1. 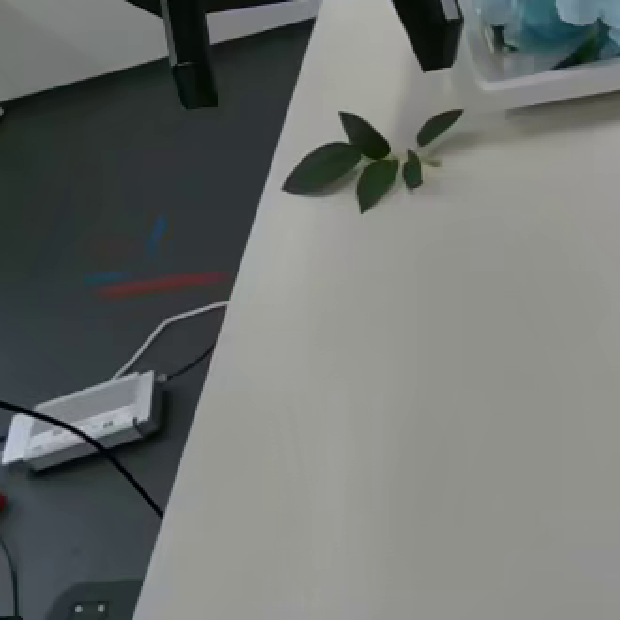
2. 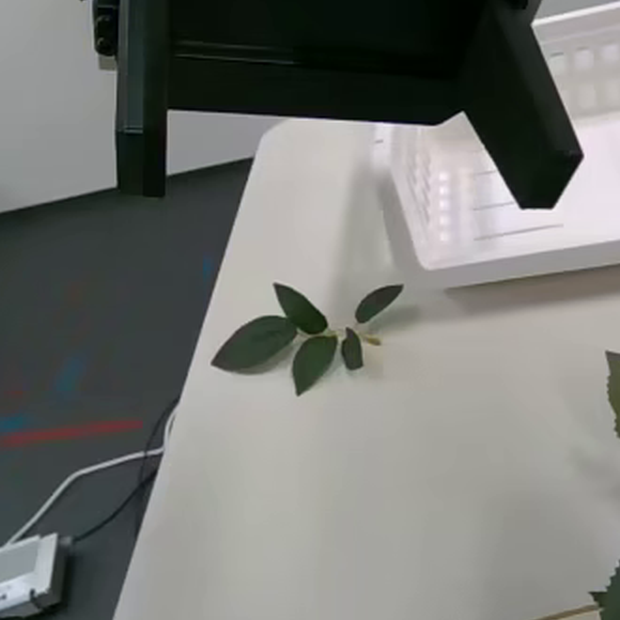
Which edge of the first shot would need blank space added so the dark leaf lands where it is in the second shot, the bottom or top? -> top
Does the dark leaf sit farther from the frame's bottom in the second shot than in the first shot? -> no
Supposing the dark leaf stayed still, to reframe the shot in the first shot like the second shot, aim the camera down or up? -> up
